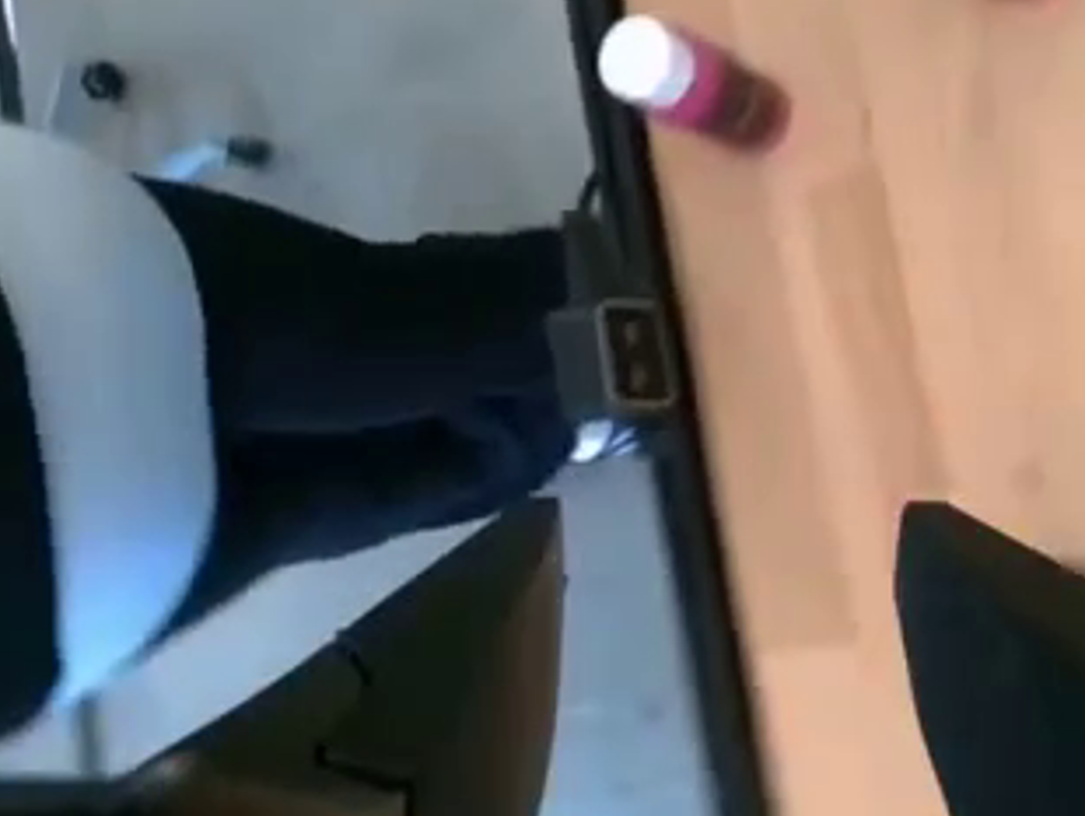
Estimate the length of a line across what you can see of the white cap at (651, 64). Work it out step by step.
Physical size ~ 3.3 cm
Opposite edges: (603, 40), (691, 84)
Apparent size = sqrt((691 - 603)**2 + (84 - 40)**2) = 98 px
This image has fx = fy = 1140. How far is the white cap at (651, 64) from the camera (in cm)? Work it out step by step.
Distance from the camera = focal length * physical size / apparent size = 1140 * 3.3 / 98 = 38.4 cm
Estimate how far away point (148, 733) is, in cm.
192.2
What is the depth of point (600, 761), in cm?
146.4
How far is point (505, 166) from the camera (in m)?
1.548
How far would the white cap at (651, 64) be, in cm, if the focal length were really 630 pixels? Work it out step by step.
Distance from the camera = focal length * physical size / apparent size = 630 * 3.3 / 98 = 21.2 cm
